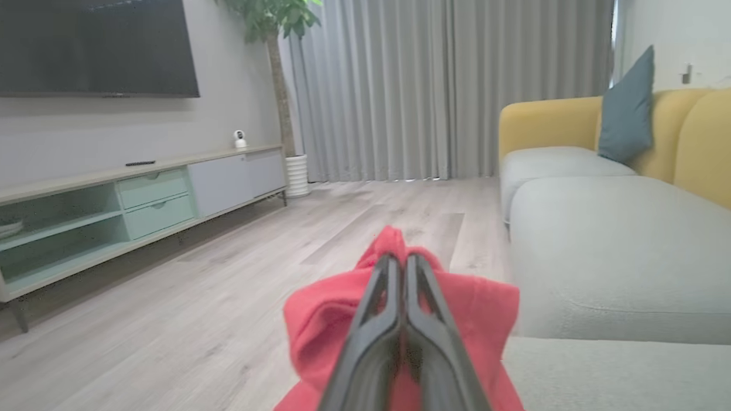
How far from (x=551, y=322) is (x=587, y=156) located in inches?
64.46

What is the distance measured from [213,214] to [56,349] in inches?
47.56

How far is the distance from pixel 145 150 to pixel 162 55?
0.59 meters

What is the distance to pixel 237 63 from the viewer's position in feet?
10.68

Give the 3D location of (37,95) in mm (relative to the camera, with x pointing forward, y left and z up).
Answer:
(1801, 1466, 491)

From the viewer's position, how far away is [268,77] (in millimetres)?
3663

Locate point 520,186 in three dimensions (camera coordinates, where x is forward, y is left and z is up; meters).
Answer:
(1.539, -0.651, 0.079)

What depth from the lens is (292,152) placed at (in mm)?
3611

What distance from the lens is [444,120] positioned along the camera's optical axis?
3.73 meters

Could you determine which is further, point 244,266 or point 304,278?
point 244,266

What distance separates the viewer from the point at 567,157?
75.72 inches

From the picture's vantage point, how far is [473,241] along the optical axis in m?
1.92

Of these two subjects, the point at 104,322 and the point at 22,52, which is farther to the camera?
the point at 22,52

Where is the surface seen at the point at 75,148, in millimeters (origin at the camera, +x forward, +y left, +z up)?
(2040, 1474, 286)

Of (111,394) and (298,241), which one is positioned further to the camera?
(298,241)

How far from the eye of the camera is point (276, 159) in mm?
3106

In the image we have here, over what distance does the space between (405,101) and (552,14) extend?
1.51 meters

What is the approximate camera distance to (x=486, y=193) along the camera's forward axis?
300.3cm

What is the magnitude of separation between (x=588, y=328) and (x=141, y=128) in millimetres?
2600

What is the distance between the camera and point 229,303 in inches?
59.81

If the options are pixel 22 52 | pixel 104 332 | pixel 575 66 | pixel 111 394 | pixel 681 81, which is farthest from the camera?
pixel 575 66

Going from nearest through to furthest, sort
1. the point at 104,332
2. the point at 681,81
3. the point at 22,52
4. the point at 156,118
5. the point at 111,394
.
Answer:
the point at 111,394 → the point at 104,332 → the point at 22,52 → the point at 681,81 → the point at 156,118

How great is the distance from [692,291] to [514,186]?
1238mm
